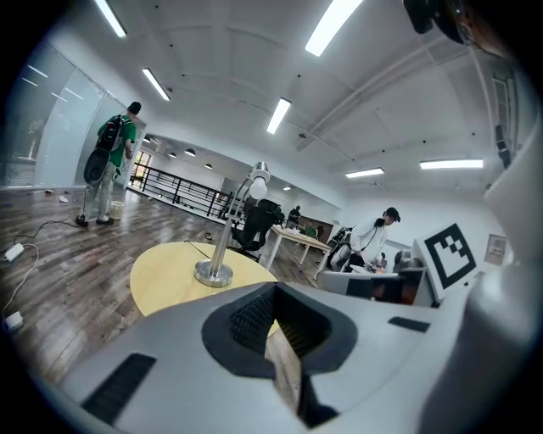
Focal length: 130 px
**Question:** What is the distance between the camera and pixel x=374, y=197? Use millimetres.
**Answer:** 3804

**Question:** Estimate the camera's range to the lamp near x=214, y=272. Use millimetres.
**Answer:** 423

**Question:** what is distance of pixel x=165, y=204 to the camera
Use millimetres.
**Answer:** 3433

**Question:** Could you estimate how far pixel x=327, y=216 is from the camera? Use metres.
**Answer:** 5.586

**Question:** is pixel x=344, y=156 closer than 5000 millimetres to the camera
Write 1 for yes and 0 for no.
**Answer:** 1

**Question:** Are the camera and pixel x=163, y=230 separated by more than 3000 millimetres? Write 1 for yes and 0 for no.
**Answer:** 0

